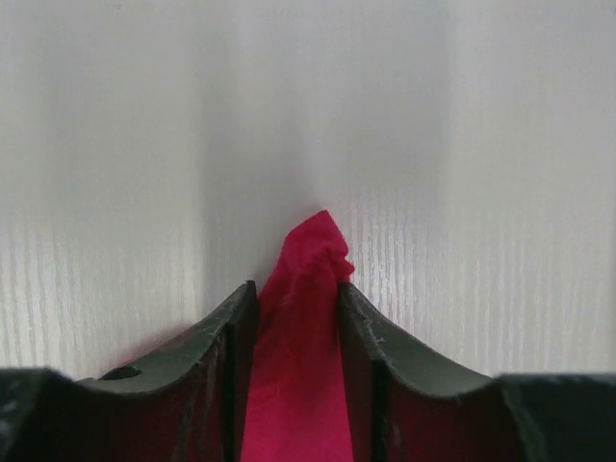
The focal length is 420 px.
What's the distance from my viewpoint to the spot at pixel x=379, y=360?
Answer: 3.2 in or so.
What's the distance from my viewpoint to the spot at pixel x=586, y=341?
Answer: 6.5 in or so.
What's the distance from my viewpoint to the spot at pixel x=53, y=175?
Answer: 5.5 in or so.
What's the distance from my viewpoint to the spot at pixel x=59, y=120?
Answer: 5.4 in or so.
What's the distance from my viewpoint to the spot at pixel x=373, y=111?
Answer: 5.8 in or so.
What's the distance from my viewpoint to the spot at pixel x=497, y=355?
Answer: 6.4 in or so.
